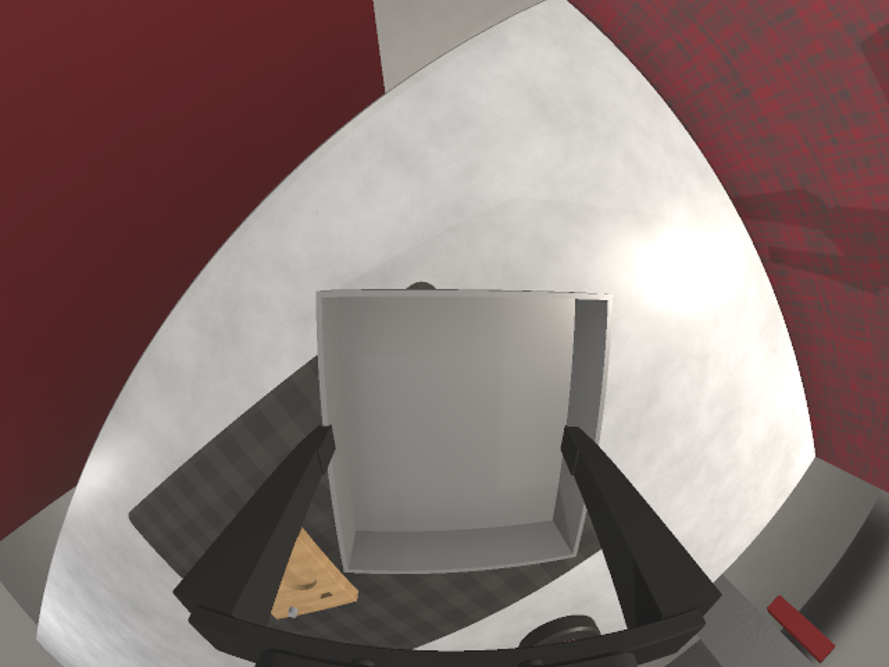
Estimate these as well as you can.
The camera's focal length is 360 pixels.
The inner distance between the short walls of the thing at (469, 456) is 6.8 in.
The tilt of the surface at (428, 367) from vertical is 90 deg.
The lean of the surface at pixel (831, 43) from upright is 0 deg.
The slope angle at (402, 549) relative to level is 90 deg.
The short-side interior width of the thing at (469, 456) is 6.0 in.
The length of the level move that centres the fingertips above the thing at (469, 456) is 1.3 in.
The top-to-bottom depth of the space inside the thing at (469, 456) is 1.7 in.
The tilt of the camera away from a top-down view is 9 deg.
